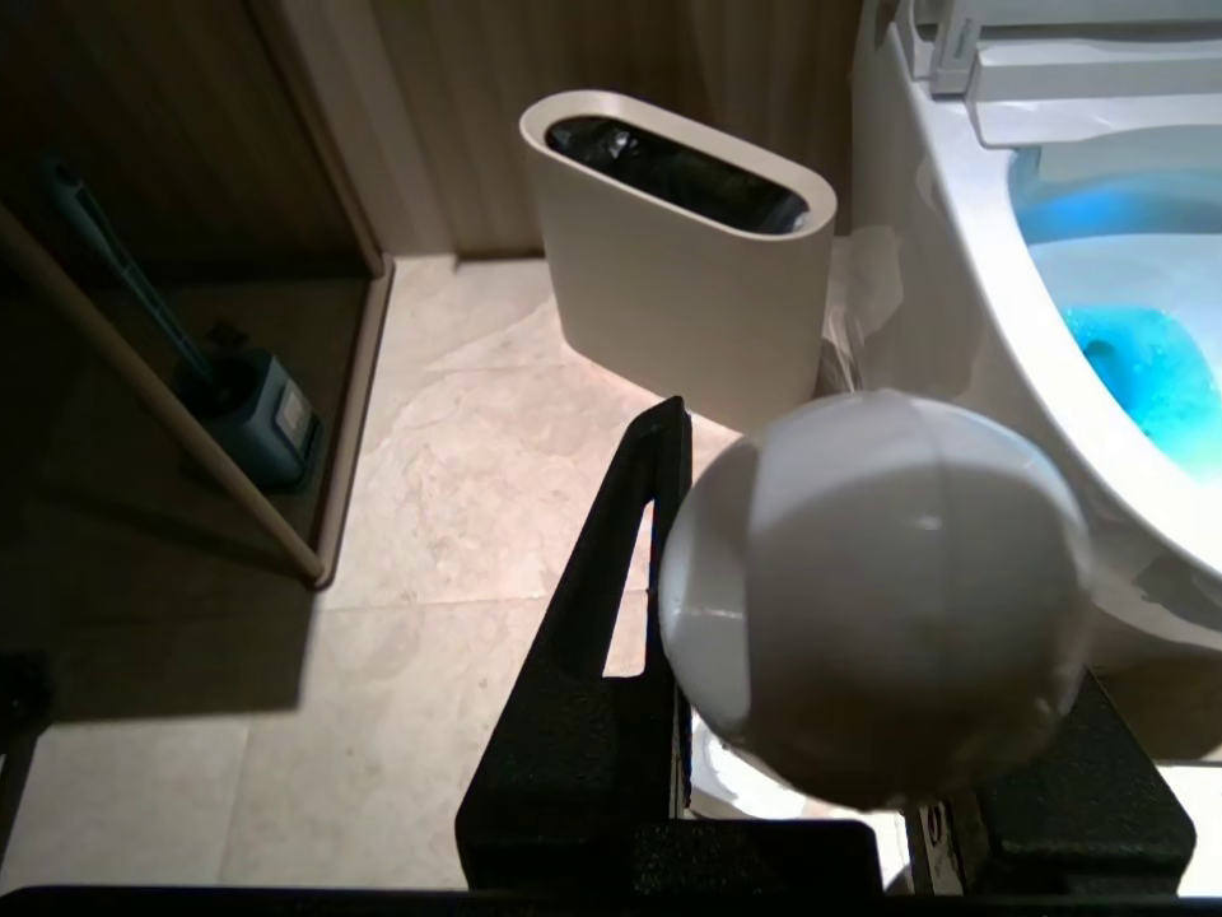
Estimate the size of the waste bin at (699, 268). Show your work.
Physical size ≈ 30.4 cm
Opposite edges: (536, 203), (821, 317)
Size in pixels = √((821 − 536)² + (317 − 203)²) = 307 px
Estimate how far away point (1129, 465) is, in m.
0.47
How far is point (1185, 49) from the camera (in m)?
0.61
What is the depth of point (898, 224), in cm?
70.8
